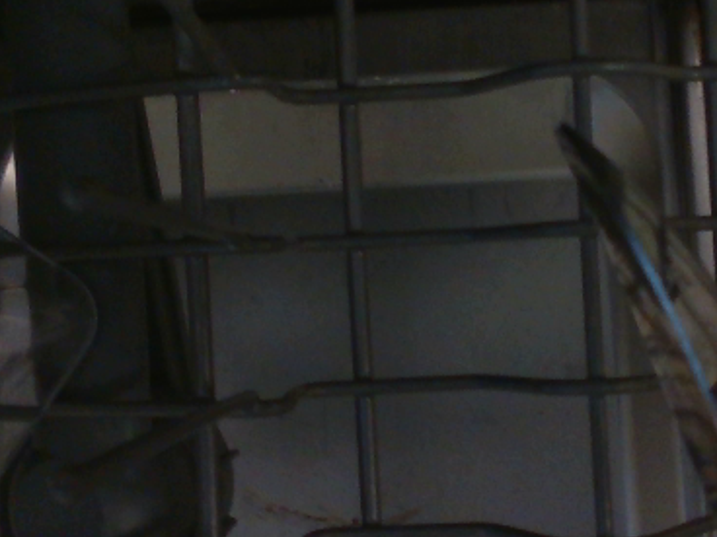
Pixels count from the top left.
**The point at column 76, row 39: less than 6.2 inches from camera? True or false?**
false

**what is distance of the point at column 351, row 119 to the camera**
9.5 inches

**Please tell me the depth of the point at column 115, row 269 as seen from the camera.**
9.6 inches

